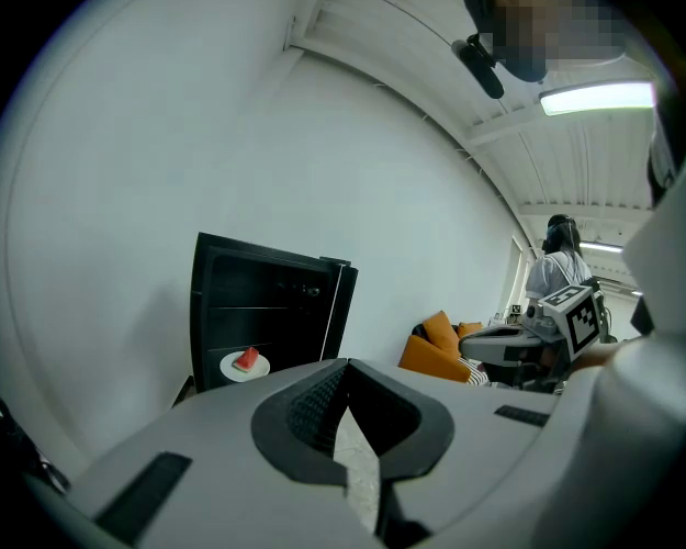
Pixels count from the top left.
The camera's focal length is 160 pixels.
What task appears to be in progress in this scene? A plate of food is being placed into or taken out of a small black refrigerator or cabinet.
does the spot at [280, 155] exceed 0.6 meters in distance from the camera yes
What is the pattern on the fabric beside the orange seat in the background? Striped
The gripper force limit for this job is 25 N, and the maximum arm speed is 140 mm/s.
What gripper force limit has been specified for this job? The gripper force limit for this job is 25 N.
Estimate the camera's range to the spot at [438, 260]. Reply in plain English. The camera is 1.51 meters from the spot at [438, 260].
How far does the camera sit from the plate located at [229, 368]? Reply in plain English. About 0.40 meters.
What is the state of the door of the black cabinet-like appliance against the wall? Wide open
